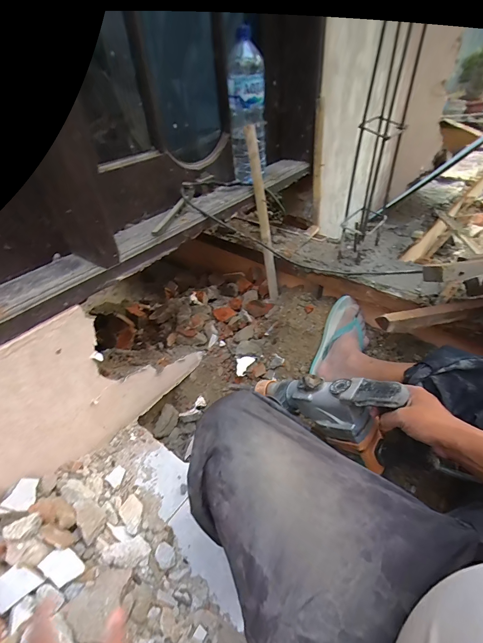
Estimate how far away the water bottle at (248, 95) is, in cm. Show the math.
Opposite edges: (245, 23), (247, 185)
True size ≈ 38.7 cm
Apparent size = √((247 - 245)² + (185 - 23)²) = 162 px
Focal length ≈ 320 px
Depth = focal length · true size / apparent size = 320 · 38.7 / 162 = 76.4 cm
